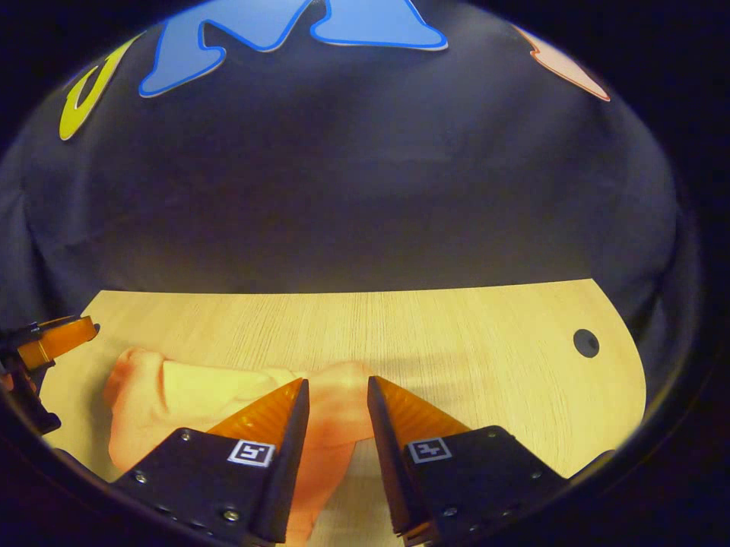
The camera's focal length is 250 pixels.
Please report the distance between the lens and the shirt at pixel (206,395).
approximately 18.3 centimetres
Given 40 centimetres, is the point at (379,162) nearer the camera than that? Reply YES or NO.
YES
Please report the distance between the lens and the point at (134,216).
approximately 23.8 centimetres
Camera distance of the point at (306,198)?
approximately 25.2 centimetres
Give the depth of the point at (141,324) relative to the camera.
approximately 26.6 centimetres
